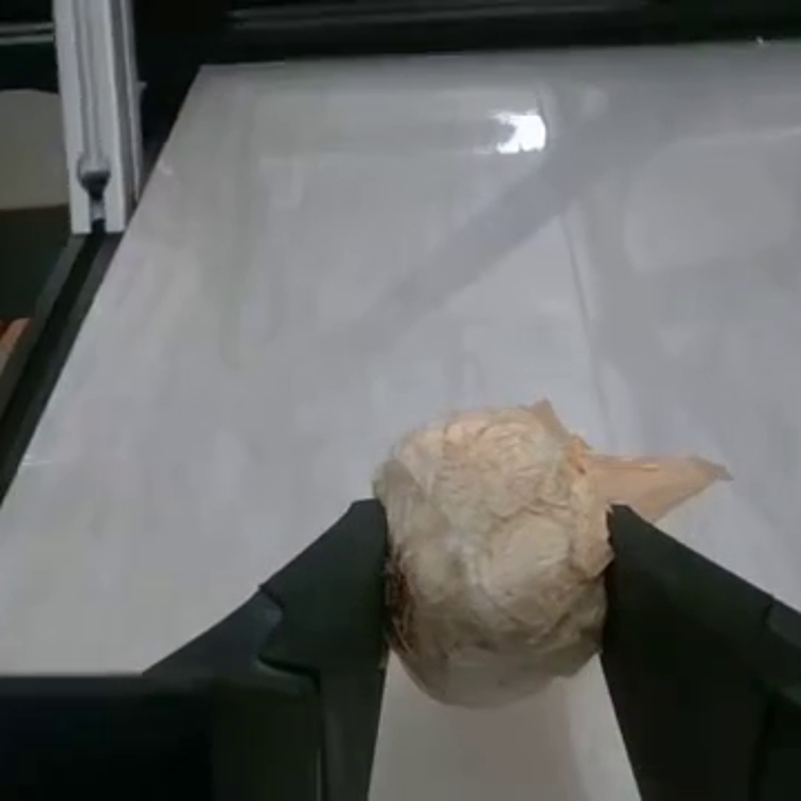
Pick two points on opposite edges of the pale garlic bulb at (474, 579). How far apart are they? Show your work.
True size: about 4.0 cm
Endpoints: (407, 671), (579, 436)
Size in pixels = sqrt((579 - 407)^2 + (671 - 436)^2) = 291 px
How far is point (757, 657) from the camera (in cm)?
6.3
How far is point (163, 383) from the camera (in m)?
0.185
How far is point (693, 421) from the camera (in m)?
0.170
